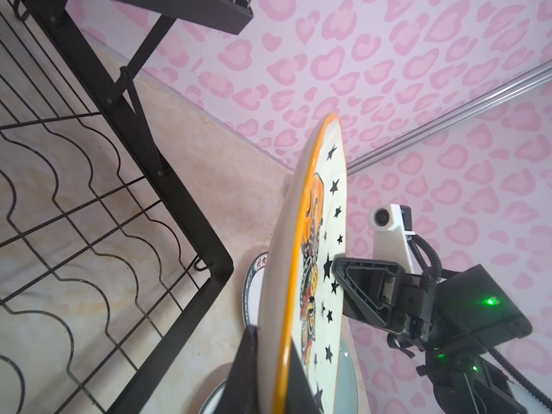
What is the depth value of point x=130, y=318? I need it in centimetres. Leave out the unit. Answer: 23.8
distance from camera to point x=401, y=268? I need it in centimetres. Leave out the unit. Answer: 26.4
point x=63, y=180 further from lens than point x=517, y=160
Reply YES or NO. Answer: NO
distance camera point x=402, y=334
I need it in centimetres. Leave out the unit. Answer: 23.7
